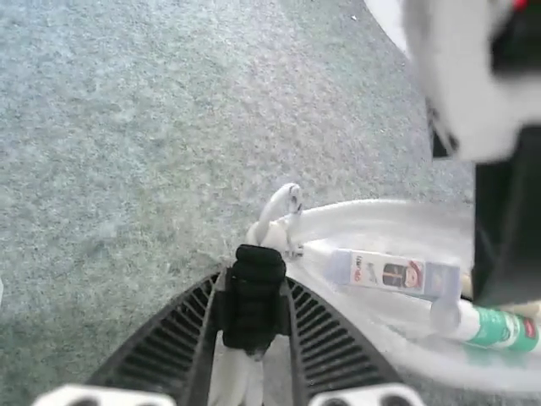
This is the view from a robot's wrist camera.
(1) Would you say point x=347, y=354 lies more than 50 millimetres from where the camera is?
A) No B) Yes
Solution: B
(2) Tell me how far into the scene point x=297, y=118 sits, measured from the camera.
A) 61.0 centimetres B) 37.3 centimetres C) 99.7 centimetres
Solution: B
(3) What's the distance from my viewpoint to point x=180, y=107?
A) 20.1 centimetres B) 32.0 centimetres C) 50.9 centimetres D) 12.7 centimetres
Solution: B
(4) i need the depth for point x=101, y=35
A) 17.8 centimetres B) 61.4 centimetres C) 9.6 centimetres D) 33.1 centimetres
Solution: D
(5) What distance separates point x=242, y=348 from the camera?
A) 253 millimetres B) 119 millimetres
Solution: B
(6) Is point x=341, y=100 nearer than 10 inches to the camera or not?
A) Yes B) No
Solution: B
